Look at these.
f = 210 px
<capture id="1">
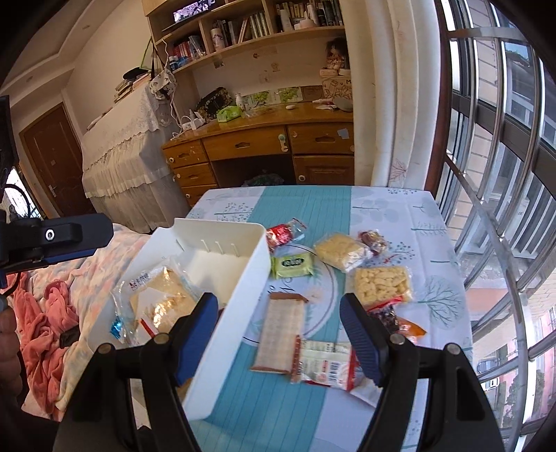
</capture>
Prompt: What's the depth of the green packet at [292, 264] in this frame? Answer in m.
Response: 0.356 metres.

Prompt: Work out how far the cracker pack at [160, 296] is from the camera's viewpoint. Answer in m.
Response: 0.292 metres.

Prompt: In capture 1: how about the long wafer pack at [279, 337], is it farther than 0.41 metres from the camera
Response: No.

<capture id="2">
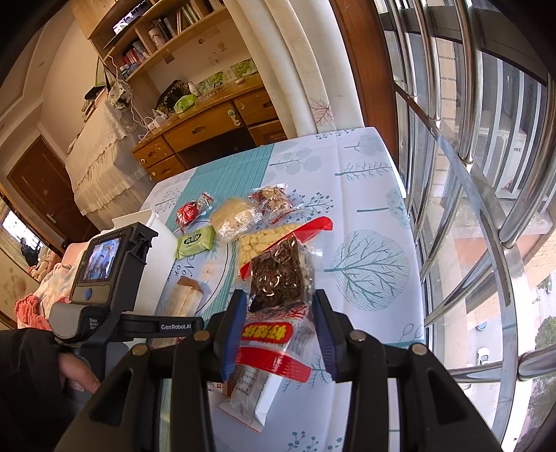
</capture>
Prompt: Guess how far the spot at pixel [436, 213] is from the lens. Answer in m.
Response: 0.616 metres.

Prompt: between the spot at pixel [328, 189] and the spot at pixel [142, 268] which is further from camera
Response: The spot at pixel [328, 189].

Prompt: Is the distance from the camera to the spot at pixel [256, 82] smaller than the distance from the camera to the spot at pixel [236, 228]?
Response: No.

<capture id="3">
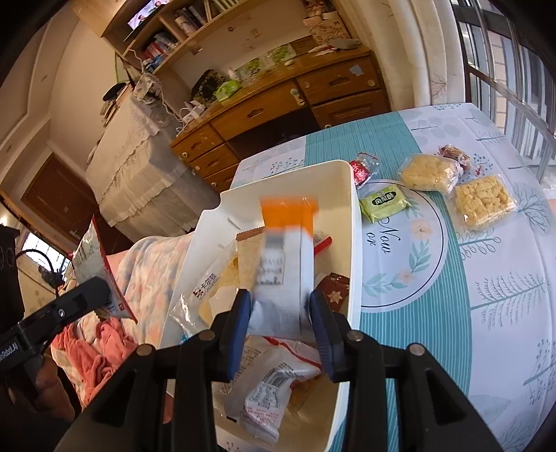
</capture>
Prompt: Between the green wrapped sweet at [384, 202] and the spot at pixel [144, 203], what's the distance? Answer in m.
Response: 1.692 metres.

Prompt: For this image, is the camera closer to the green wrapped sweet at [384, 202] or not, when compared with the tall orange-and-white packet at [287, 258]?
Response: No.

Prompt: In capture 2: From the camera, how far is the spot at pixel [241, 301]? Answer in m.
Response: 0.104 metres.

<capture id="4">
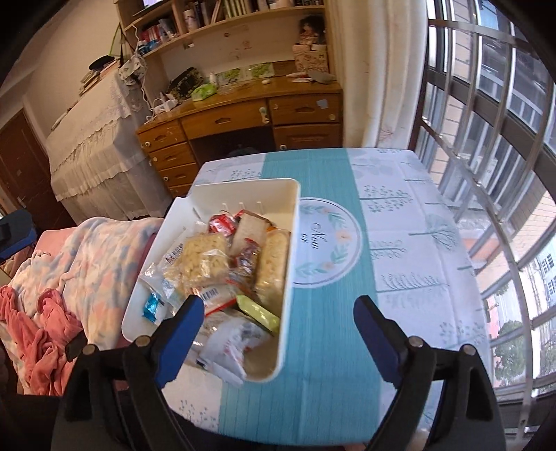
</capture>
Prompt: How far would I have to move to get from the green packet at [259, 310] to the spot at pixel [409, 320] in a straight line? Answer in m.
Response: 0.230 metres.

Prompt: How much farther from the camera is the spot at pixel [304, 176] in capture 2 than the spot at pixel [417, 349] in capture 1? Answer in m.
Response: 0.277 metres.

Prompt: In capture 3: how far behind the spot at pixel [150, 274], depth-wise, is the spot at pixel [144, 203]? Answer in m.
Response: 0.652 metres.

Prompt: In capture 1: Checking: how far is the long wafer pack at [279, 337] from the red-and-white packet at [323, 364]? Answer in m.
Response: 0.072 metres.

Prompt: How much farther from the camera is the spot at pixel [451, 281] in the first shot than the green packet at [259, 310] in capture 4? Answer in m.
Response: 0.036 metres.

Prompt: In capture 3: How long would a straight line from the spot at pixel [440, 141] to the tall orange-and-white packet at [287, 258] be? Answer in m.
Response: 0.366 metres.

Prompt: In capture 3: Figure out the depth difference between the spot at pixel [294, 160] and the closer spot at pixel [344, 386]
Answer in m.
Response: 0.307 metres.

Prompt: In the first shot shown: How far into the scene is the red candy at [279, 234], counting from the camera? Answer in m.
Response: 0.392 metres.

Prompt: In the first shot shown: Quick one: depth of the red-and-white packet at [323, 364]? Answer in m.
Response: 0.231 metres.

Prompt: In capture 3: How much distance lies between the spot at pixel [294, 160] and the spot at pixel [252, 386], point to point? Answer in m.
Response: 0.411 metres.

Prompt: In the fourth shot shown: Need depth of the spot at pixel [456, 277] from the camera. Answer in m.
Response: 0.284 metres.

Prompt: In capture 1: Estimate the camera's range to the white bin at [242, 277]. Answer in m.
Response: 0.263 metres.

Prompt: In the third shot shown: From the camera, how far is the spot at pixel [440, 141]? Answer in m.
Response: 0.266 metres.

